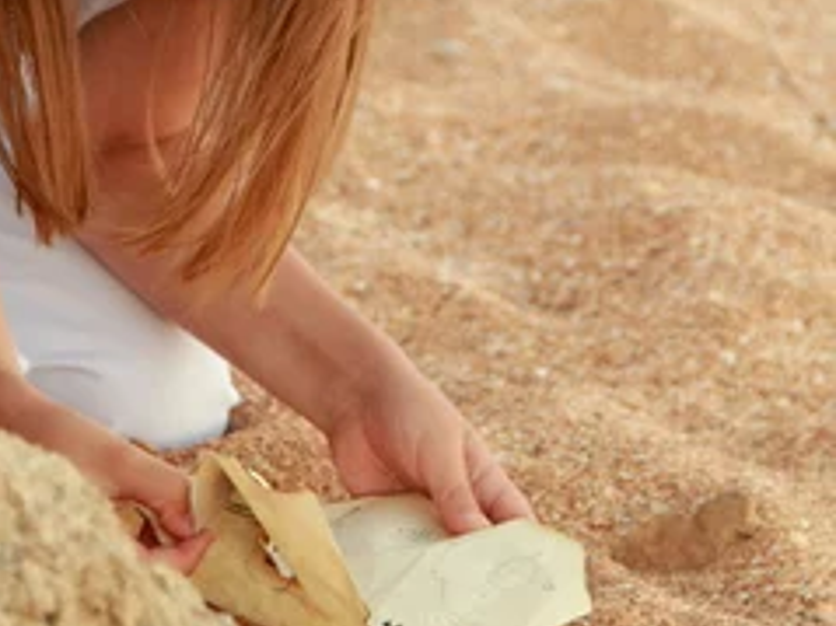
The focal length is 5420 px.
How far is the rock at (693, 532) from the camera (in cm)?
194.9
